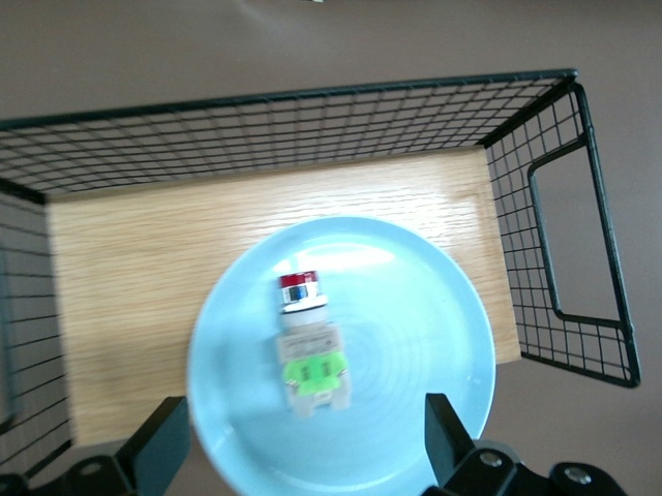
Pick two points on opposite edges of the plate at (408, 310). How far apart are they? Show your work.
True size ~ 19.2 cm
Edge pixels: (189, 355), (493, 355)
Size in the image = 493 - 189 = 304 px
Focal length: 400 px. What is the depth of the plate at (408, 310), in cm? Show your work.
Distance = focal length * true size / size in the image = 400 * 19.2 / 304 = 25.3 cm
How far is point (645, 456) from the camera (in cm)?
46.5
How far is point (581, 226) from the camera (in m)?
0.470
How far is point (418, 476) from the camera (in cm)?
25.1
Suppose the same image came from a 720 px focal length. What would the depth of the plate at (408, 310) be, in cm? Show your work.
Distance = focal length * true size / size in the image = 720 * 19.2 / 304 = 45.5 cm
